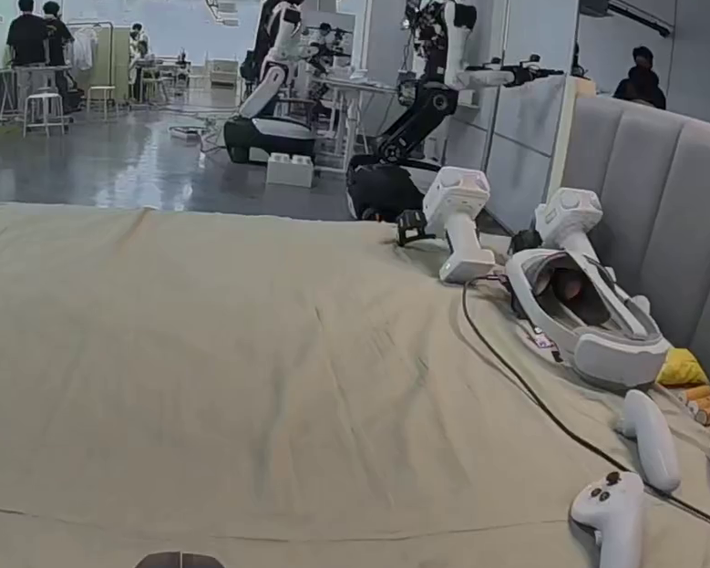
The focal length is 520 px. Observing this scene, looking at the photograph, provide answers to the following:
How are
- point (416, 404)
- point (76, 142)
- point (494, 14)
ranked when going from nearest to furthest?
point (416, 404) → point (494, 14) → point (76, 142)

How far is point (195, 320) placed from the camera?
58.1 cm

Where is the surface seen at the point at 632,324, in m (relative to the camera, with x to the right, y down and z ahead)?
(0.370, 0.043, 0.637)

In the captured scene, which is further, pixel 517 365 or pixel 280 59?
pixel 280 59

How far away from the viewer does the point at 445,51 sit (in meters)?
2.50

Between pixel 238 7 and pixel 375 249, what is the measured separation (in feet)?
20.88

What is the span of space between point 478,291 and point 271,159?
9.576ft

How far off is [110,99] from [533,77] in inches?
204.58

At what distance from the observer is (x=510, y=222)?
10.244 feet

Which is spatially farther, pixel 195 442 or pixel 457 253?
pixel 457 253

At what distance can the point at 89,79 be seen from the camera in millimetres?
5609

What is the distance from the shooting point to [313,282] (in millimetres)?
754

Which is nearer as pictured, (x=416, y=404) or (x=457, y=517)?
(x=457, y=517)

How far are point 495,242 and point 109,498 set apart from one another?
0.97 metres

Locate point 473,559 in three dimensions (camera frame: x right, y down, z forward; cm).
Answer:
(9.9, 19.6, 34.9)

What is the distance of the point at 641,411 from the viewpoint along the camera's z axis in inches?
20.65

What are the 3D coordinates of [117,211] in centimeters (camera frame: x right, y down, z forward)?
(-45.4, -14.9, 92.7)

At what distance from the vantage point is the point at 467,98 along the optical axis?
3.61m

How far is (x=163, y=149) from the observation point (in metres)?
4.28

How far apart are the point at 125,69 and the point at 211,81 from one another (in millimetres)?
1103

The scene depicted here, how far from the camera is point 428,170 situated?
277.6 cm

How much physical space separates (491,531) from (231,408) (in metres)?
0.25

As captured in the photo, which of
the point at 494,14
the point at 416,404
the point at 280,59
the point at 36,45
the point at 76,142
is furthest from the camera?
the point at 36,45
